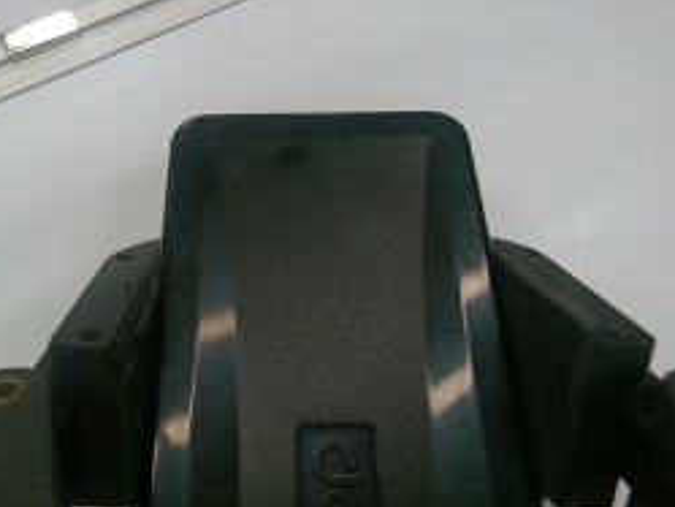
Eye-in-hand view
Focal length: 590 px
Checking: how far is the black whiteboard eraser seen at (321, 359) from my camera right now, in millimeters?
75 millimeters
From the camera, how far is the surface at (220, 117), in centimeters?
9.3 centimeters
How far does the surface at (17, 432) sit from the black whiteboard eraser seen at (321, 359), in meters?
0.036 meters
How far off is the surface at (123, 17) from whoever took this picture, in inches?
5.8 inches
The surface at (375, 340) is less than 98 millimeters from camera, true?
yes
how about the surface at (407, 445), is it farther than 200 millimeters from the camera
no
